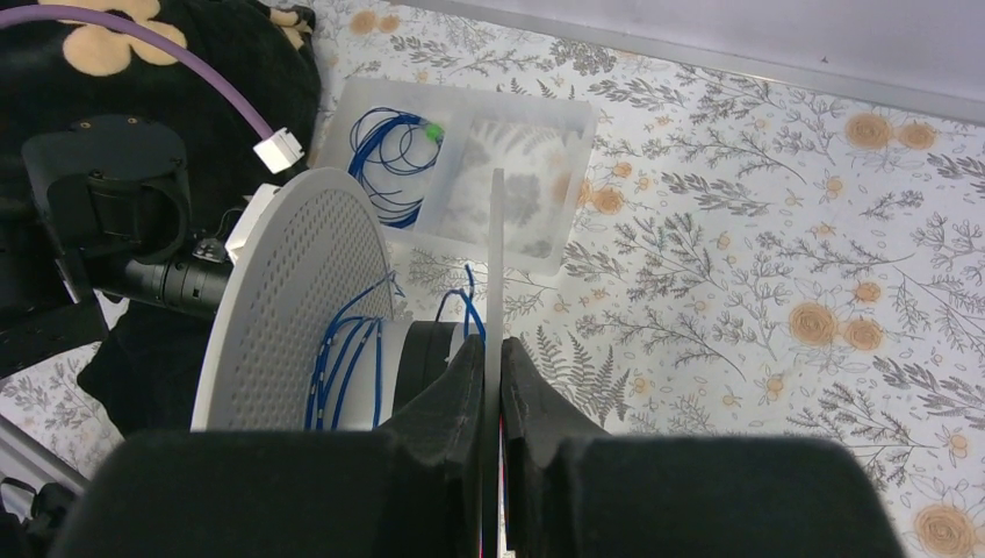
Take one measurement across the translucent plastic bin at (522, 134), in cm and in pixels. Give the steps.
True size ≈ 18.2 cm
Edge pixels: (434, 248), (467, 89)
Size in pixels = √((467 − 434)² + (248 − 89)²) = 162 px
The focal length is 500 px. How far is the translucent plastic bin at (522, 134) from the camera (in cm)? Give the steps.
Depth = focal length × true size / size in pixels = 500 × 18.2 / 162 = 56.2 cm
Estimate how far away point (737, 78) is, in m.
0.53
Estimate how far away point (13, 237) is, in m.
0.27
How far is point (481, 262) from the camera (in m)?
0.54
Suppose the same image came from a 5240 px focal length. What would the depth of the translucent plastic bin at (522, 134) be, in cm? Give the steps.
Depth = focal length × true size / size in pixels = 5240 × 18.2 / 162 = 588.7 cm
